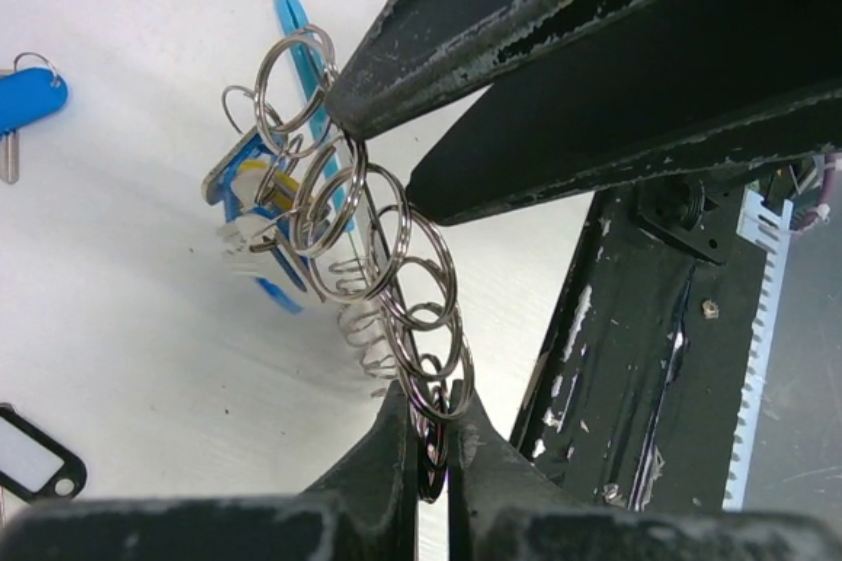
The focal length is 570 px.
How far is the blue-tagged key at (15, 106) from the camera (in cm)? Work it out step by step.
True size ≈ 2.2 cm
Opposite edges: (4, 76), (23, 125)
Apparent size = √((23 - 4)² + (125 - 76)²) = 53 px
Depth = focal length · true size / apparent size = 570 · 2.2 / 53 = 23.7 cm
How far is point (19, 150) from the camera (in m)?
0.24
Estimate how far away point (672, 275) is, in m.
0.33
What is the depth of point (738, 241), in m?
0.35
